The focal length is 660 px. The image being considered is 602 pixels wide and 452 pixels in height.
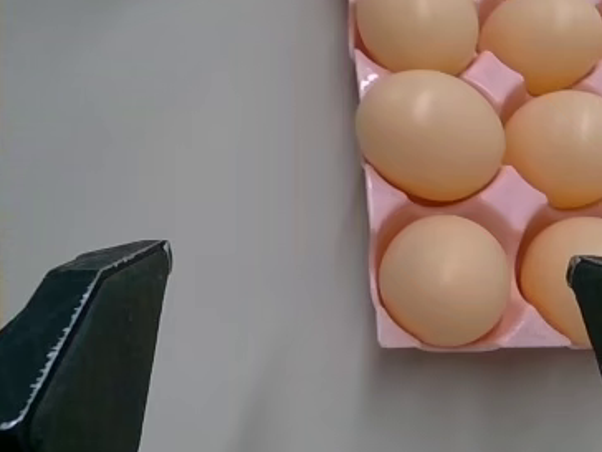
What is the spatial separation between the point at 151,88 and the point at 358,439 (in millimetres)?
148

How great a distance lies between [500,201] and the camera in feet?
0.669

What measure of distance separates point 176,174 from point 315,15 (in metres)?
0.096

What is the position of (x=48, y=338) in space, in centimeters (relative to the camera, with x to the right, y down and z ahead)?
(-2.5, 1.1, 6.5)

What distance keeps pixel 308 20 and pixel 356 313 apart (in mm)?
130

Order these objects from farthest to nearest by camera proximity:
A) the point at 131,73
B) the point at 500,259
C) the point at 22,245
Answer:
1. the point at 131,73
2. the point at 22,245
3. the point at 500,259

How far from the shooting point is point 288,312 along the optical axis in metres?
0.215

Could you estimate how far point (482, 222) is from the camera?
8.07 inches

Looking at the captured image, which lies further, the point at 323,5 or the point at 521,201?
the point at 323,5

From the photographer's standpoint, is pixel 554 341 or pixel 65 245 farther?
pixel 65 245

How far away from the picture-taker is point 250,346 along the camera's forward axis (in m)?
0.208

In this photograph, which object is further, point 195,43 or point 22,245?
point 195,43

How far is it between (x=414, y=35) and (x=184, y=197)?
95mm

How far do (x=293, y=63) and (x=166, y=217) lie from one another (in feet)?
0.277

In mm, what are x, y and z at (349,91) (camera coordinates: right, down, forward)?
(20, -53, 261)

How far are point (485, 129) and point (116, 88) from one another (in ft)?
0.449

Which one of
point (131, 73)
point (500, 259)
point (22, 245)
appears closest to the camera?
point (500, 259)

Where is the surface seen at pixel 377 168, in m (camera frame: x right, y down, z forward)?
(0.024, -0.018, 0.206)

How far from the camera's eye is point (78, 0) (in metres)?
0.266

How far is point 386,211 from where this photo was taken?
0.659ft

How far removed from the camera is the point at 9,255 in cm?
21.5

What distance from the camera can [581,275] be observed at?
98 millimetres

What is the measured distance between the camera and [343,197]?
23.8 cm
